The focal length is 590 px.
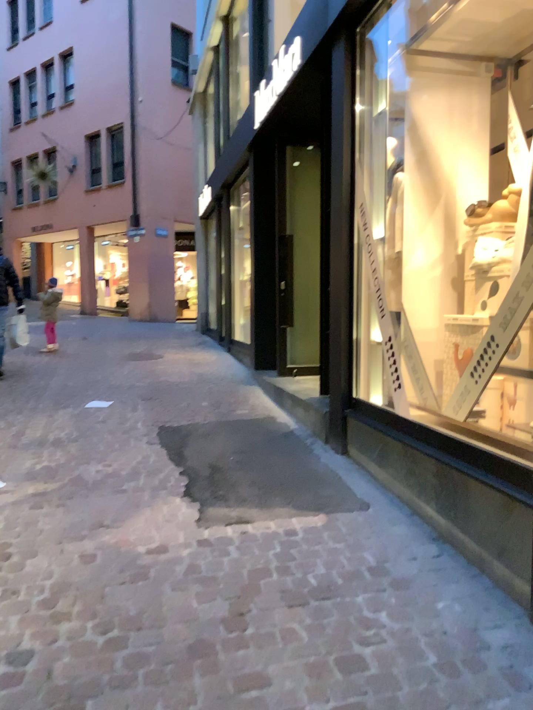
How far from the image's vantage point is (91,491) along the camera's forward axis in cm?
333

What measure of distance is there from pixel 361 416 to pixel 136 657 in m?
2.23

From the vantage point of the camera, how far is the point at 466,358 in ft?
12.6

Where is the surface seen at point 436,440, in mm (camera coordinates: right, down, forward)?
(831, 457, 2863)

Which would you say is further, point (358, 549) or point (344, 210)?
point (344, 210)

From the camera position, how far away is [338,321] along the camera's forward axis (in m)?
4.00

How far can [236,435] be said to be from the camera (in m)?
4.25

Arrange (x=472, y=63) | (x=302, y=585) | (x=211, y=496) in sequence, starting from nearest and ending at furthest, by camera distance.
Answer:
(x=302, y=585) < (x=211, y=496) < (x=472, y=63)

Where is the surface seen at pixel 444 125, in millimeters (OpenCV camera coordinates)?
(1249, -1555, 4102)

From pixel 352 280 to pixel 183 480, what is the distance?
5.63 feet

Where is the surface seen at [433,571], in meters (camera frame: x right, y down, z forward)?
(0.69, 0.93, 2.43)

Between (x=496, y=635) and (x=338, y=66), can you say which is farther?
(x=338, y=66)

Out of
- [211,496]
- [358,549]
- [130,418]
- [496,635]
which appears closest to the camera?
[496,635]

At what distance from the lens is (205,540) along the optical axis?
2.72 metres

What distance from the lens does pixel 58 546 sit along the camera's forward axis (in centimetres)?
270

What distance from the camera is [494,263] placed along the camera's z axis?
341 centimetres

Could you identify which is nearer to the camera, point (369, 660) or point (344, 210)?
point (369, 660)

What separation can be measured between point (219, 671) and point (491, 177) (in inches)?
143

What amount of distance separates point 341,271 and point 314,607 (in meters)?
2.34

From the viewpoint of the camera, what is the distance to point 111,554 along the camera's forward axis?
103 inches

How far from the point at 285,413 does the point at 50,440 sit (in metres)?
1.78

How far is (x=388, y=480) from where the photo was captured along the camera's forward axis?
331cm

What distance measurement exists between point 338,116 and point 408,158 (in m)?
0.57
